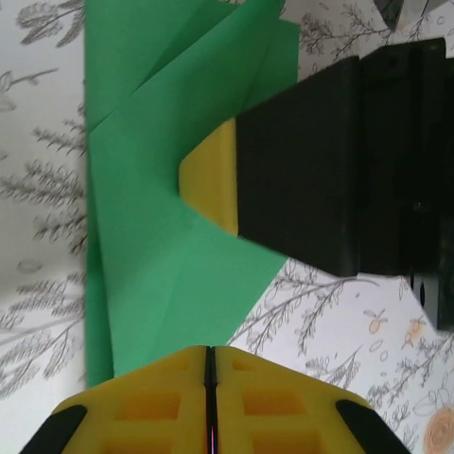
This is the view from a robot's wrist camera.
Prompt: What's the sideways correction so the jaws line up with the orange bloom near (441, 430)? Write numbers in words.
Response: right by sixteen centimetres

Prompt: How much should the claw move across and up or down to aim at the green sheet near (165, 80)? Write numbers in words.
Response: left by two centimetres, up by six centimetres

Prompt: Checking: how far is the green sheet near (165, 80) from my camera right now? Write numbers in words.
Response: fourteen centimetres

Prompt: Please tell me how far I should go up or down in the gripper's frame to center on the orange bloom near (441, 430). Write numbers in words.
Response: down by seventeen centimetres

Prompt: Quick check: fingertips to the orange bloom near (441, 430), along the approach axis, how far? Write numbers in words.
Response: ten centimetres

